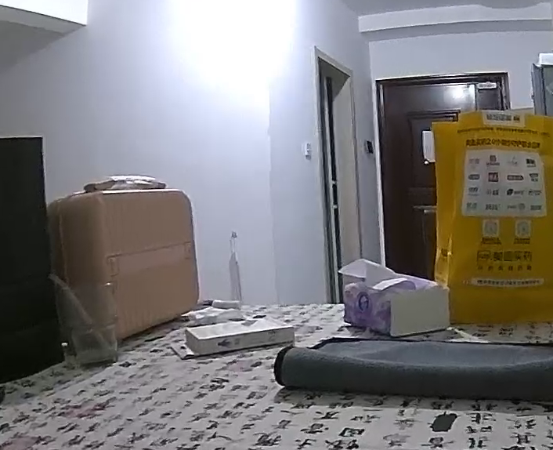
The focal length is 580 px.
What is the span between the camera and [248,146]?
330.5 cm

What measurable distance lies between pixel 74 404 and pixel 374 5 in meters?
4.701

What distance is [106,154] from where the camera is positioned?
12.103 feet

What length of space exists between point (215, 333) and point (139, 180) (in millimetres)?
344

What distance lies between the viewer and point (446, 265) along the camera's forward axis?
2.783ft

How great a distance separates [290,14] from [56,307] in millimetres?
3221

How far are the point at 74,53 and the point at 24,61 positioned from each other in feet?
1.688

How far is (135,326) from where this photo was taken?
86.7 centimetres

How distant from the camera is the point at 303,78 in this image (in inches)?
148.91

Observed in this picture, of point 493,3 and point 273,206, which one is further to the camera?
point 493,3

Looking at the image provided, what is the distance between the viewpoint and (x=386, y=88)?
16.864ft

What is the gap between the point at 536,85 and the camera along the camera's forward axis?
10.209ft

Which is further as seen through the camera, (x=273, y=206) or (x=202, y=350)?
(x=273, y=206)

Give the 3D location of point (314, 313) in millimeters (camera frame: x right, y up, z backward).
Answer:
(65, -152, -993)

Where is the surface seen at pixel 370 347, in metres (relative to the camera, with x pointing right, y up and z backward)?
(0.105, -0.137, -0.635)

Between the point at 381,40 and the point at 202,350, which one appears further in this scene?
the point at 381,40

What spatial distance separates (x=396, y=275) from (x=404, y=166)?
439.7 centimetres

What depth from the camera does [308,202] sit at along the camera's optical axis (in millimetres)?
3781

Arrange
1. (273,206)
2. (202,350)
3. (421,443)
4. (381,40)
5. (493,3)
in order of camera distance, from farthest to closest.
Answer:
(381,40) → (493,3) → (273,206) → (202,350) → (421,443)

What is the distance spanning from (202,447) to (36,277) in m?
0.437

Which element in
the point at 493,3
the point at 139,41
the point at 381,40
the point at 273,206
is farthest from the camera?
the point at 381,40

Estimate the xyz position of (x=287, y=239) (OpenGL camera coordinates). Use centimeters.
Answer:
(6.6, -8.5, -342.7)

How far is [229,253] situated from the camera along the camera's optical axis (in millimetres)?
3348
